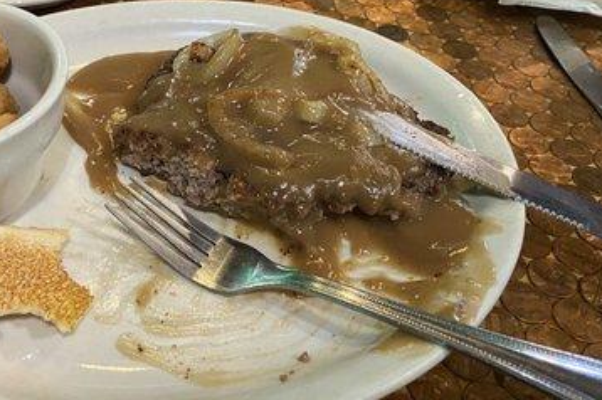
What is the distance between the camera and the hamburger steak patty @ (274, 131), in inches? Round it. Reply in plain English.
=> 19 inches or so.
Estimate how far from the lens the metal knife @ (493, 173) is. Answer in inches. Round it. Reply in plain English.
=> 19 inches from the camera.
